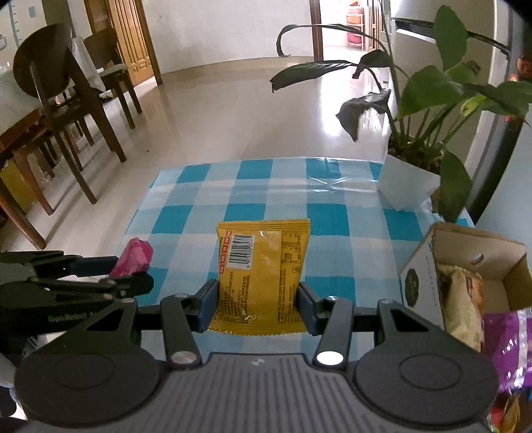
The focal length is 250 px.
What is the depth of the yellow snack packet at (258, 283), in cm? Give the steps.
True size ≈ 7.2 cm
Endpoints: (256, 335), (262, 220)
Size in the image = √((262 - 256)² + (335 - 220)²) = 115 px
Depth = focal length · true size / size in the image = 250 · 7.2 / 115 = 15.7 cm
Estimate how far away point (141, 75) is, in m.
2.622
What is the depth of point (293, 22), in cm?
170.1
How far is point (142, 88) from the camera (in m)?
2.351
